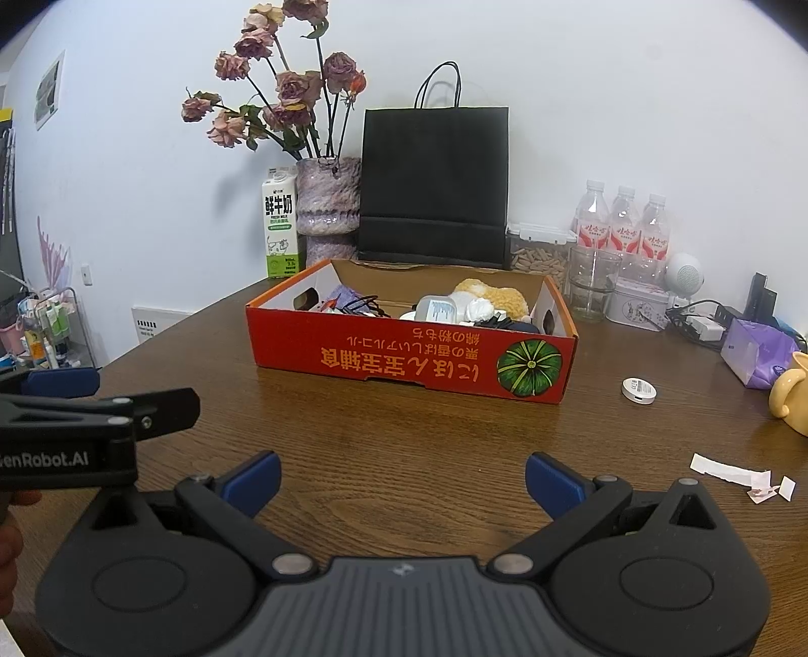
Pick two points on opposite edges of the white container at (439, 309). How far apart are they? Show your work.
Actual span ≈ 4.3 cm
Edges: (416, 307), (457, 311)
Apparent span = √((457 − 416)² + (311 − 307)²) = 41 px
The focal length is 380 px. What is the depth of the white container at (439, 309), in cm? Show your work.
Distance = focal length × actual span ÷ apparent span = 380 × 4.3 ÷ 41 = 39.9 cm
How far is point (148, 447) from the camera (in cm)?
27.3
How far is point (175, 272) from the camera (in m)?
0.978
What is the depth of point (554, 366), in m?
0.322
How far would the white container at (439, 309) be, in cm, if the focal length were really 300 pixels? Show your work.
Distance = focal length × actual span ÷ apparent span = 300 × 4.3 ÷ 41 = 31.5 cm
